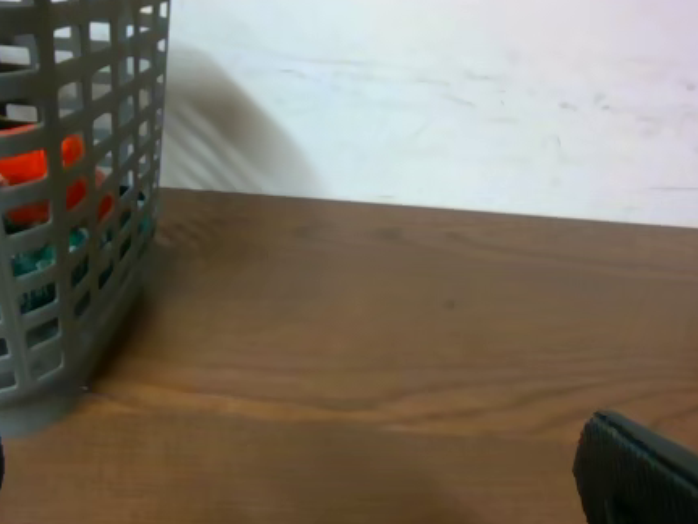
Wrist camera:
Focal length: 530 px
camera proximity the white wall at [509, 92] vs pixel [2, 283] ... pixel [2, 283]
estimated depth of pixel [553, 204] ... 0.654 metres
nearest to cam (pixel [508, 377]|pixel [640, 167]) ... pixel [508, 377]
further back: pixel [642, 293] or pixel [241, 471] ... pixel [642, 293]
distance from camera to pixel [215, 41] ... 0.534 metres
pixel [553, 204] to the white wall at [509, 92] dist ... 0.152 metres
